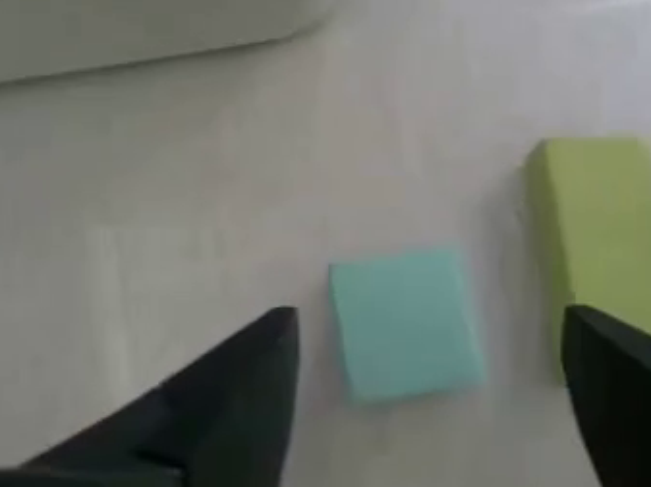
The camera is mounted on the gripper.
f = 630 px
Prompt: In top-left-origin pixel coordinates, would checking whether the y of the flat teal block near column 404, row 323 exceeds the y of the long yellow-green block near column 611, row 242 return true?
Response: Yes.

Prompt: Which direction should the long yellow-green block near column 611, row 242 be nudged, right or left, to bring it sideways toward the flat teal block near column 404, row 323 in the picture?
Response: Left.

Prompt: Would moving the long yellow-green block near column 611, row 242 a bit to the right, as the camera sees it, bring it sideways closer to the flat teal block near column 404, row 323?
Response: No.

